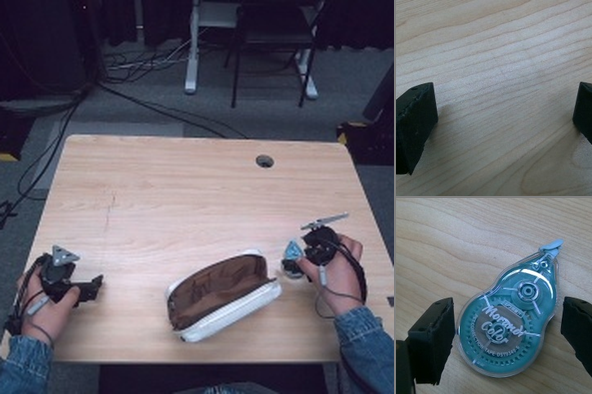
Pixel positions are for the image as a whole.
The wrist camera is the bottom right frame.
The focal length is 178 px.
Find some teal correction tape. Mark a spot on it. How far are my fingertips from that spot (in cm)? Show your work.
Where the fingertips would meet: at (506, 306), depth: about 11.2 cm
Teal correction tape: at (509, 330), depth: about 10.1 cm
Forward = object depth - fingertip depth = 10.1 - 11.2 = -1.1 cm
Right of the fingertips: about 0.1 cm
Down from the fingertips: about 1.3 cm
Total distance = sqrt(forward^2 + right^2 + down^2) = sqrt((-1.1)^2 + 0.1^2 + 1.3^2) = 1.7 cm
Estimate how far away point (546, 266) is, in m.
0.11
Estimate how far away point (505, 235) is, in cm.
12.9
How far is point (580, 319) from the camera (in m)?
0.08
